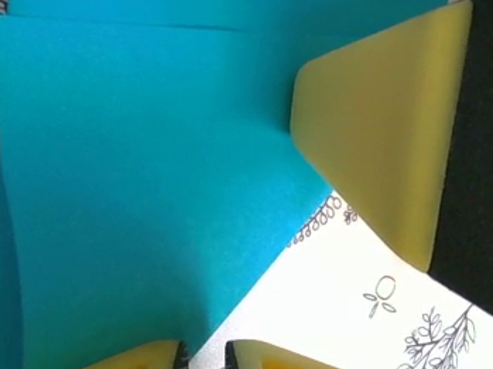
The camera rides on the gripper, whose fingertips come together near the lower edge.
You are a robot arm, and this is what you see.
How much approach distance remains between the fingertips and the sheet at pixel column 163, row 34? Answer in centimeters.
Approximately 2.2 cm.
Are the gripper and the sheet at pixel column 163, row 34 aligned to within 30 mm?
No.
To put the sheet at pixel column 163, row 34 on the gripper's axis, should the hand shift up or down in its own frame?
Up.
